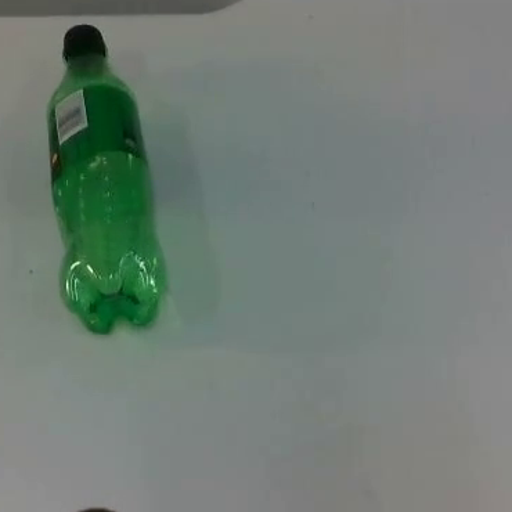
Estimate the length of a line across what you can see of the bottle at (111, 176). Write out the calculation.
Physical span: about 6.1 cm
Endpoints: (51, 183), (149, 173)
Span in pixels = sqrt((149 - 51)^2 + (183 - 173)^2) = 99 px
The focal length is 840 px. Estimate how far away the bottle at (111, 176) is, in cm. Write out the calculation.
Depth = focal length * physical span / span in pixels = 840 * 6.1 / 99 = 51.8 cm
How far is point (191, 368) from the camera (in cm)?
48.8
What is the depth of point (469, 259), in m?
0.514
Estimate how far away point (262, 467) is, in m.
0.450
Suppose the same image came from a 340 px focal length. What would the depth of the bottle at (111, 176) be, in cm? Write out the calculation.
Depth = focal length * physical span / span in pixels = 340 * 6.1 / 99 = 20.9 cm
